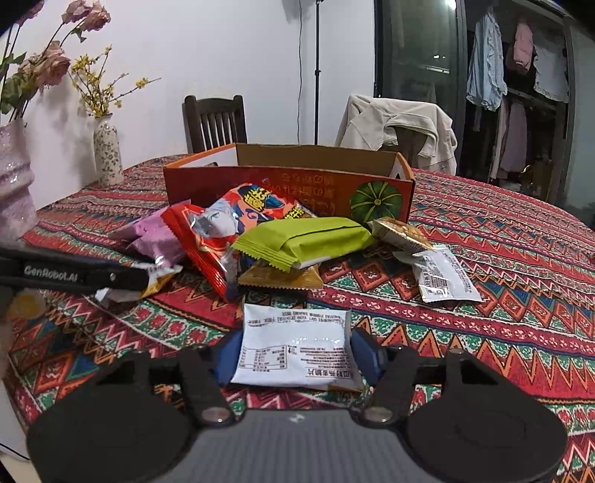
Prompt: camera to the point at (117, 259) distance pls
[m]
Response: 0.259m

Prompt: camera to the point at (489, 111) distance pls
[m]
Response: 2.114m

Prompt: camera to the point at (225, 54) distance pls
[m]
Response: 0.970m

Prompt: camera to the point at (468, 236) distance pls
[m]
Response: 0.319m

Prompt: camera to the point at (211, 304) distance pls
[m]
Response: 0.206m

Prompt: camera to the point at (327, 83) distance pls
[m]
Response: 1.594m

